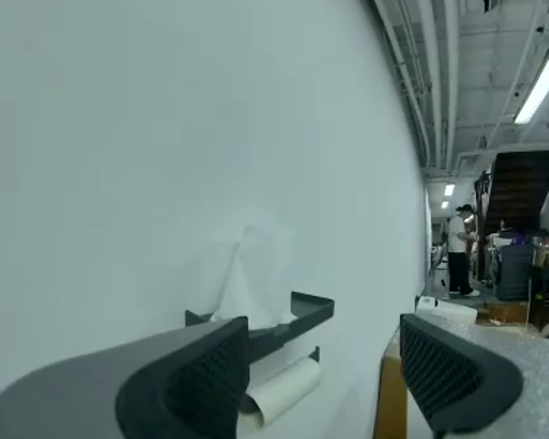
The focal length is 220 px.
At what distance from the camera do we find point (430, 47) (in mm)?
1013

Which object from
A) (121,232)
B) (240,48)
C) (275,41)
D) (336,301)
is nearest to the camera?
(121,232)

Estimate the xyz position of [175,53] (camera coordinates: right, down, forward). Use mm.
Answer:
(-120, -185, 214)

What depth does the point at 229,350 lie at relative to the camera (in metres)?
0.08

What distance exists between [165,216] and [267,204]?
0.504 feet

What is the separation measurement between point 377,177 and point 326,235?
0.53 meters

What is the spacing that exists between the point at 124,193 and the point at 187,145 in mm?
85

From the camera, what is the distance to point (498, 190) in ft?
9.30

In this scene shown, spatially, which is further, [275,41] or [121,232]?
[275,41]

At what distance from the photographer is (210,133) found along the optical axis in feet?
0.85

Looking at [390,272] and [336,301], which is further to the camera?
[390,272]

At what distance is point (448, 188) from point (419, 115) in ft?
10.15

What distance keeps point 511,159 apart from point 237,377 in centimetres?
489.5

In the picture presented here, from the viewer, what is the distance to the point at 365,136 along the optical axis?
2.398ft

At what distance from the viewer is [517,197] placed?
8.602 ft

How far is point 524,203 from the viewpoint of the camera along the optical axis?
2.54 meters

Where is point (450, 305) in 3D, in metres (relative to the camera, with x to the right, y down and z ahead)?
(1.869, 0.982, 1.833)

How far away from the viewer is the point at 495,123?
72.40 inches

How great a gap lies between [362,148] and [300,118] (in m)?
0.39

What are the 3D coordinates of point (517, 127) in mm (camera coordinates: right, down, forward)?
(3342, -1335, 1786)

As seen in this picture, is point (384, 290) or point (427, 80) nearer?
point (384, 290)

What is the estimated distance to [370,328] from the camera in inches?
28.89

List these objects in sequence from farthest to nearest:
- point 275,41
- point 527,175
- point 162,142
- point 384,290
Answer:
point 527,175
point 384,290
point 275,41
point 162,142
